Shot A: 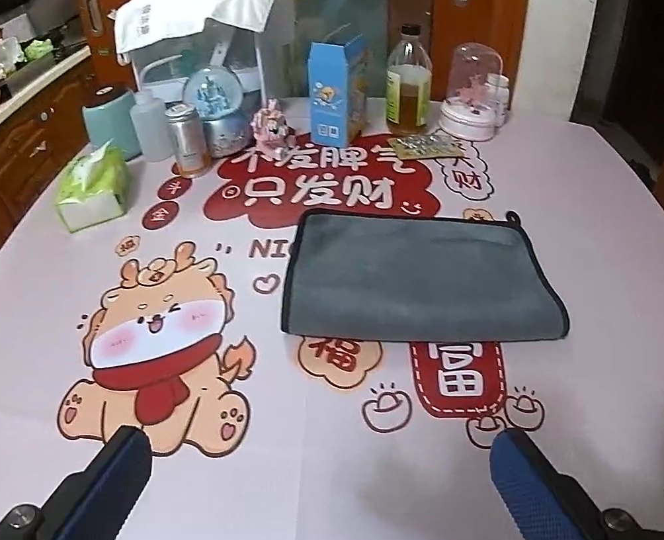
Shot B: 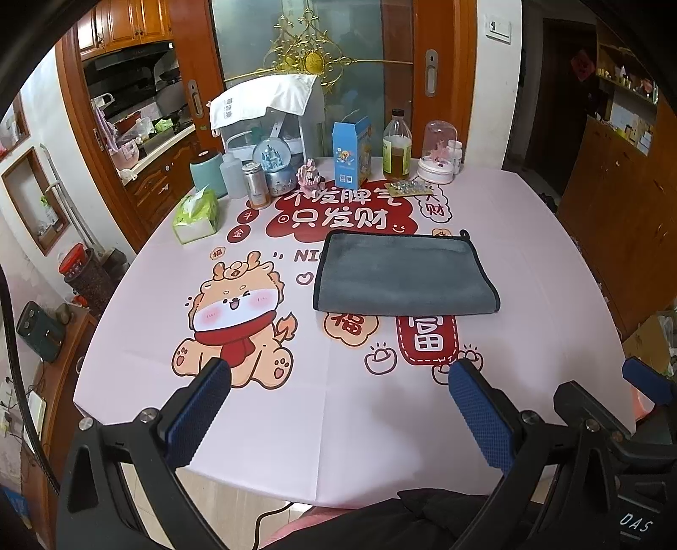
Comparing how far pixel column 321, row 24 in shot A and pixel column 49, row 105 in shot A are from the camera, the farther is pixel column 49, row 105 in shot A.
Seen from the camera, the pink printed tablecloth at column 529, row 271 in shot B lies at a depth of 16.8 inches.
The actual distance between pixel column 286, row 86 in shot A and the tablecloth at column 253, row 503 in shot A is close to 31.3 inches.
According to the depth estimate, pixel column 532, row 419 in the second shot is 2.4 inches from the camera.
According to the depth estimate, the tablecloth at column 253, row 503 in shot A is 11.3 inches from the camera.
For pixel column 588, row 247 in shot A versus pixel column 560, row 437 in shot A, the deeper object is pixel column 588, row 247 in shot A.
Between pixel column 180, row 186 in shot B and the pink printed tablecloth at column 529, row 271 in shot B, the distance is 79.2 inches.
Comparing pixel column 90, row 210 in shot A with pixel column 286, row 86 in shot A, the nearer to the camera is pixel column 90, row 210 in shot A.
